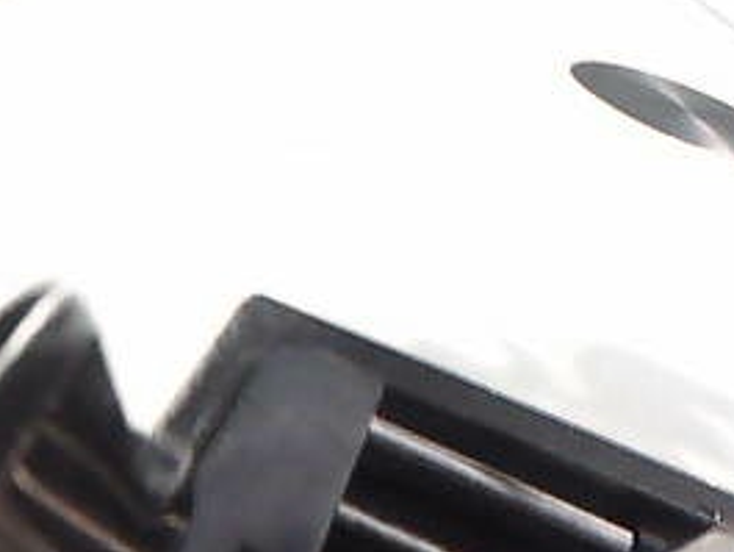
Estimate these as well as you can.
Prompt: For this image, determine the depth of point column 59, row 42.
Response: About 47.0cm.

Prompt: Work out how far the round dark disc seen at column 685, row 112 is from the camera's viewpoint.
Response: That's 88.0cm.

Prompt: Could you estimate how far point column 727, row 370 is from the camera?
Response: Close to 51.6cm.

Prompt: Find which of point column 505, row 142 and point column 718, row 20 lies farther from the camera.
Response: Point column 718, row 20 is the farther one.

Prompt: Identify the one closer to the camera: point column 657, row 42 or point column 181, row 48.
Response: Point column 181, row 48.

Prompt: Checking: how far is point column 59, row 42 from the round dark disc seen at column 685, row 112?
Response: ~52.9cm

